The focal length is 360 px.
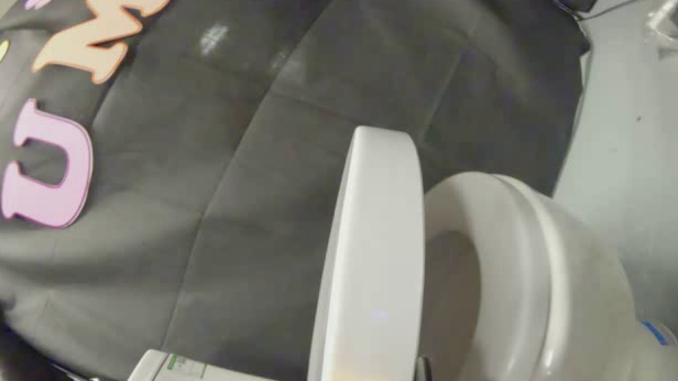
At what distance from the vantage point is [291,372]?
69.2 cm

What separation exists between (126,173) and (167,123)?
14.6 cm

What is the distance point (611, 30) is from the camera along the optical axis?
72.7 cm

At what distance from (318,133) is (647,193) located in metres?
0.624

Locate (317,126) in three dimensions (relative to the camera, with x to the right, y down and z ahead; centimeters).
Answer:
(-4.6, -14.9, 71.8)

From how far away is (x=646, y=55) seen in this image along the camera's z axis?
1.814 ft

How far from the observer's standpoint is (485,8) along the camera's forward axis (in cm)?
78.0

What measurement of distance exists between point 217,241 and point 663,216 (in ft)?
2.636

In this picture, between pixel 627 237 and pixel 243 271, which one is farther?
pixel 243 271

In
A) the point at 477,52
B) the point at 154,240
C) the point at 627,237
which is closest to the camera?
the point at 627,237

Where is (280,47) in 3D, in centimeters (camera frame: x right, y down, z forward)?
(-13.8, -35.0, 71.1)

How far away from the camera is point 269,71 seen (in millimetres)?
709

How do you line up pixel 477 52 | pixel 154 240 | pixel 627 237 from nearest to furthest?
1. pixel 627 237
2. pixel 154 240
3. pixel 477 52

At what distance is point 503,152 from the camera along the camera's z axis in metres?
0.756

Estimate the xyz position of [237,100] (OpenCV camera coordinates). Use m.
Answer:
(-0.212, -0.213, 0.701)

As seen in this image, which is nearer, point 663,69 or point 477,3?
point 663,69

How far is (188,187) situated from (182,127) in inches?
5.62

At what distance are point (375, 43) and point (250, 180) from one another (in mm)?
423

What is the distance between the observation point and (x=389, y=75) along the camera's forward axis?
73.9 cm

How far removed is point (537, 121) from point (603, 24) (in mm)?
513

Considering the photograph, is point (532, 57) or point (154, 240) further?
point (532, 57)

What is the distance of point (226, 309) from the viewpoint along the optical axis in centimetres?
68.7

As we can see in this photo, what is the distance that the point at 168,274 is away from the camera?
680mm
